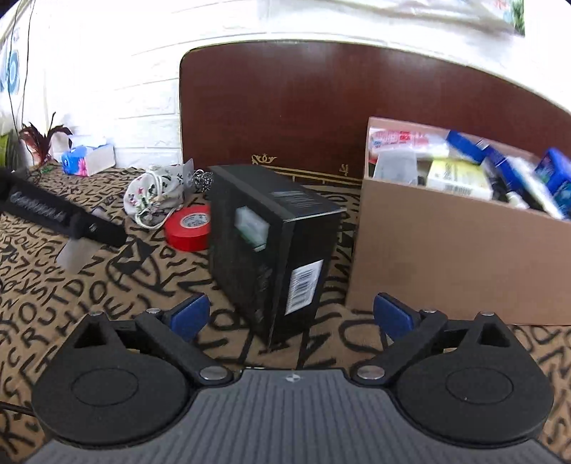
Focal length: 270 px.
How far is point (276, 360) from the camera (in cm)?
16.8
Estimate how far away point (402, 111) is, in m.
0.36
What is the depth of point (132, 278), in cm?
22.6
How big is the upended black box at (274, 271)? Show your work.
True size ~ 11.6 cm
Endpoints: (273, 345), (276, 173)
Size in pixels = sqrt((276 - 273)**2 + (345 - 173)**2) = 172 px
